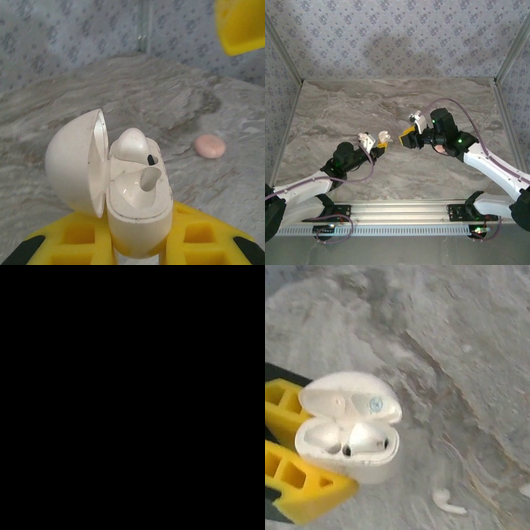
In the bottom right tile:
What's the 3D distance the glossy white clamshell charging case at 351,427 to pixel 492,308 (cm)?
33.4 centimeters
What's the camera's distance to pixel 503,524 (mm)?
298 millimeters
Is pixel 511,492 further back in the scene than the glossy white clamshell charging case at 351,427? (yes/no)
Yes
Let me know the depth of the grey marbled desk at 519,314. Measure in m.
0.424 meters
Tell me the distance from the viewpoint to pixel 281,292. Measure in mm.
620 millimeters
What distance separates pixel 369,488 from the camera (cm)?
35.4 centimeters
